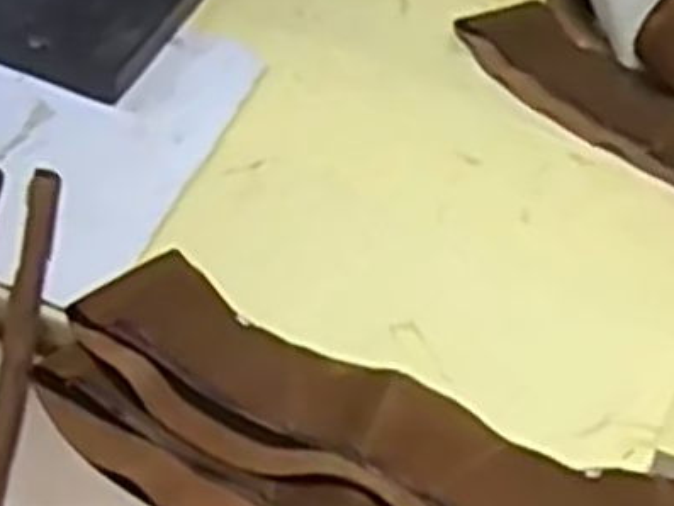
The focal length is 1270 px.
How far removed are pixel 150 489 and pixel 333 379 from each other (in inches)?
4.64

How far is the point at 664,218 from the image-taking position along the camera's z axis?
2.834 feet

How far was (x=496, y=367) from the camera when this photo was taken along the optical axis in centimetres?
75.1

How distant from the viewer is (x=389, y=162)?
84.7 cm

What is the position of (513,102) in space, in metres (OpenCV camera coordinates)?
(0.121, -0.105, 0.930)

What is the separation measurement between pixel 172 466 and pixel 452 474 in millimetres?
142

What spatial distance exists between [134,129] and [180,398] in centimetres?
22.2

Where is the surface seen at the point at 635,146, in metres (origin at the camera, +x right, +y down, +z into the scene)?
(0.201, -0.072, 0.916)

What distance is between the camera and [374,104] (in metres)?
0.891

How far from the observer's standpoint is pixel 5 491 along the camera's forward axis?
614 millimetres

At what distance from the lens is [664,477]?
686 mm

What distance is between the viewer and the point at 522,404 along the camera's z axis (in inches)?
28.58

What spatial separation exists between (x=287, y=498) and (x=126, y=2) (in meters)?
0.403

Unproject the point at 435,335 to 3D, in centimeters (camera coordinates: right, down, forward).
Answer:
(5.6, 4.9, 76.0)

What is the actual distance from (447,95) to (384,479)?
36.8 cm

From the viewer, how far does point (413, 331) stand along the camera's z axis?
2.490ft

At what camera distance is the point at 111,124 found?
0.810 metres

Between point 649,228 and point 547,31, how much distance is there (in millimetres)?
210
